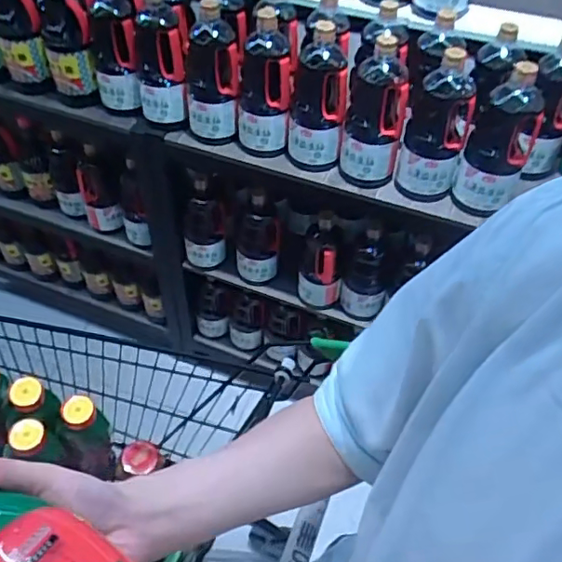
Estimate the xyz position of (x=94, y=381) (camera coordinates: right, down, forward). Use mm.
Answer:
(-321, 172, 966)

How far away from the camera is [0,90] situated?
4.002 ft

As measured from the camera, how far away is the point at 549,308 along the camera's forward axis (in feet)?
0.841

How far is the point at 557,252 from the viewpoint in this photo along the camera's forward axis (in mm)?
257

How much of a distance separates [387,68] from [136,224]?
2.351 ft

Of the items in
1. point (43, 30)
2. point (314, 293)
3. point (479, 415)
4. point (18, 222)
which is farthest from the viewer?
point (18, 222)

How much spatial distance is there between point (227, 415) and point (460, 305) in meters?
0.677

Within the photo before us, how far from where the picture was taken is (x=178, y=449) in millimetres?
1040

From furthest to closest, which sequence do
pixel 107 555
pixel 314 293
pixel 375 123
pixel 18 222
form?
pixel 18 222
pixel 314 293
pixel 375 123
pixel 107 555

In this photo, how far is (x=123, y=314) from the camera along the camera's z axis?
1709 mm

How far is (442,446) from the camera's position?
0.306 metres

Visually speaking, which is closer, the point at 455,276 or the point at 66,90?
the point at 455,276

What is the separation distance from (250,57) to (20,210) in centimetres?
86.6

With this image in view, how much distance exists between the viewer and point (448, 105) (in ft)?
3.033

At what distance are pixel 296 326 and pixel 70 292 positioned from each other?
2.459ft

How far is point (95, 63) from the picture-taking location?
1.089 meters

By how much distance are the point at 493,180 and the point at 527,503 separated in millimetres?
787

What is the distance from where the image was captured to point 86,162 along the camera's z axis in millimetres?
1370

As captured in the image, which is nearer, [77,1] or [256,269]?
[77,1]

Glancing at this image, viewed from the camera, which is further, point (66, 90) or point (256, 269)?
point (256, 269)

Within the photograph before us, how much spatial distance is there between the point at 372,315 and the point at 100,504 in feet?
3.161

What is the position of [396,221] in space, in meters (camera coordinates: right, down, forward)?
(0.278, -0.142, 1.345)

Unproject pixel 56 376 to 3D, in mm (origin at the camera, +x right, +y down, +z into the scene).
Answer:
(-395, 168, 987)
